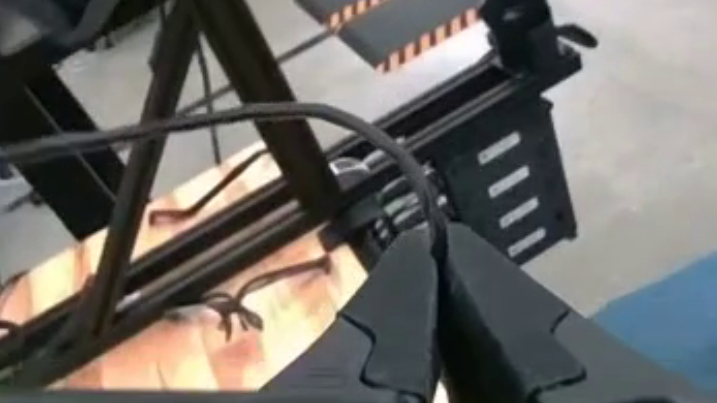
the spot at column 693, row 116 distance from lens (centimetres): 156.0
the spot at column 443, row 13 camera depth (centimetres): 232.0
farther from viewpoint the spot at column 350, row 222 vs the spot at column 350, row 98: spot at column 350, row 98
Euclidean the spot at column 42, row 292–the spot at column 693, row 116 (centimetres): 144.7
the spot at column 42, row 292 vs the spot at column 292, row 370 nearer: spot at column 292, row 370
